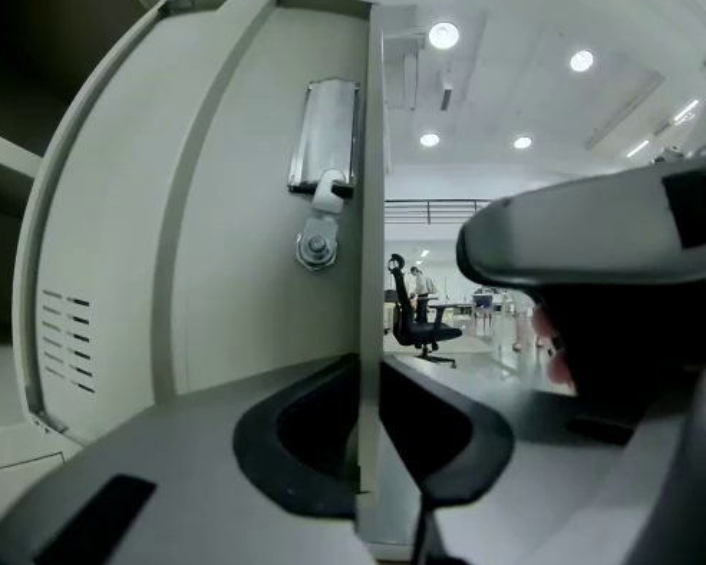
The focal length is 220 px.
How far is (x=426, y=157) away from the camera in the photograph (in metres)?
5.502

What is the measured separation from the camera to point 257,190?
0.117 metres

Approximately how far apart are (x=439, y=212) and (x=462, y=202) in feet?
2.595

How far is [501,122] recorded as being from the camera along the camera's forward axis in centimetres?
382.6

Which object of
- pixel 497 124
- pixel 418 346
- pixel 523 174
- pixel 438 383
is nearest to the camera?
pixel 438 383

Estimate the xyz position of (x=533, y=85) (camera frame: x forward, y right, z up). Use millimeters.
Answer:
(2574, 3864, 4097)

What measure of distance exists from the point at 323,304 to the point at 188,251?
0.093 m

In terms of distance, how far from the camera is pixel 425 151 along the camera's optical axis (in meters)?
5.283

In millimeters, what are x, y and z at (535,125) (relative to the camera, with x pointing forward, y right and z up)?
(3579, 4719, 3899)

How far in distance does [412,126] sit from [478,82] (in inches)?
75.53

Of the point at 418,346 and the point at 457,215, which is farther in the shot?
the point at 457,215

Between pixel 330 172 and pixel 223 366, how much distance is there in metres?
0.131

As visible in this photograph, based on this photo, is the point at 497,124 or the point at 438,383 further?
the point at 497,124

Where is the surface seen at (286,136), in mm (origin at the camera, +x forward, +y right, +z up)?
(116, -44, 91)

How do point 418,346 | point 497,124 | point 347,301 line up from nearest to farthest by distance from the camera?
point 347,301 < point 418,346 < point 497,124

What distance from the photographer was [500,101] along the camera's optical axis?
3243 mm

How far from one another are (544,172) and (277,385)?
8.669 m

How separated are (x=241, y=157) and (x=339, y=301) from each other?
0.110m

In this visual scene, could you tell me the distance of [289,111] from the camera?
11.6 cm

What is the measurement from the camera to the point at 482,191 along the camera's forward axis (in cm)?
550.3

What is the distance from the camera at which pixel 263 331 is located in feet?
0.382

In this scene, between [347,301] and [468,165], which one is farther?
[468,165]

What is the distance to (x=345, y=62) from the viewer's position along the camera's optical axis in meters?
0.116
